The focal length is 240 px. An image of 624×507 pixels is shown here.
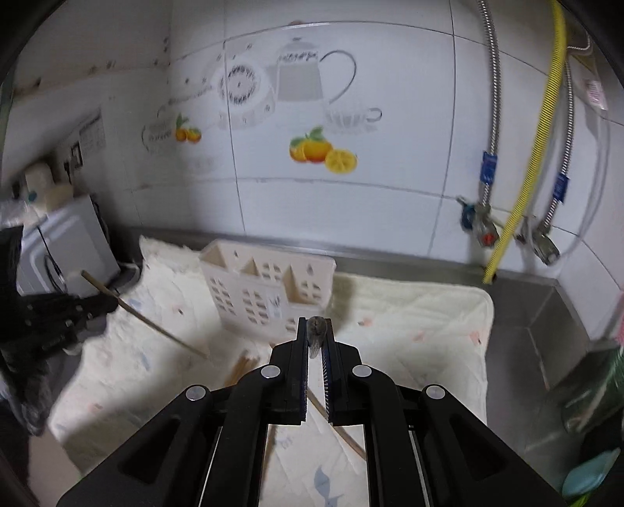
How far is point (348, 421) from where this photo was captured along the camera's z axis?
0.067 meters

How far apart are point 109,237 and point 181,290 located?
341 millimetres

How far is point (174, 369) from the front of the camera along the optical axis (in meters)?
0.328

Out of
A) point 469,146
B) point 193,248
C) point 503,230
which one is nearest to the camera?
point 469,146

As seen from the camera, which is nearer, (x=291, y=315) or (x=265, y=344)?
(x=291, y=315)

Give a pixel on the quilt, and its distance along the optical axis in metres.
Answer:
(410, 312), 0.384 metres

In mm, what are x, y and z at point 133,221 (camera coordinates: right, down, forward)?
(-484, -119, 516)

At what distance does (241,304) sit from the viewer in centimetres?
33.6

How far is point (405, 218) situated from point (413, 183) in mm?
57

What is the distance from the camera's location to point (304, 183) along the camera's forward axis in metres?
0.357

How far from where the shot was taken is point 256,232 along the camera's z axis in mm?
435

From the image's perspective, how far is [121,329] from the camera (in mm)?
373

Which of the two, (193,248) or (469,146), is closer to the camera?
(469,146)

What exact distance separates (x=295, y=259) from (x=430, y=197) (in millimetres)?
221

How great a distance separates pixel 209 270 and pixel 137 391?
0.254m

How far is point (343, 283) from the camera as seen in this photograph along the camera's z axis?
40.1 cm

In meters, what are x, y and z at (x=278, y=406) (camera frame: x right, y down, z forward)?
(-0.010, 0.045, 0.066)

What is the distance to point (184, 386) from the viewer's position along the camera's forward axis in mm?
305
